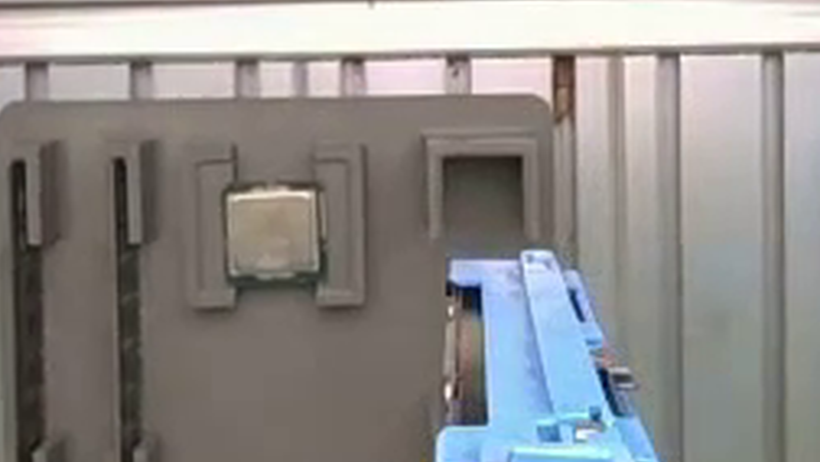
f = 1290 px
Question: From this photo, how wide is the square silver processor chip in centimetres?
Answer: About 3.6 centimetres

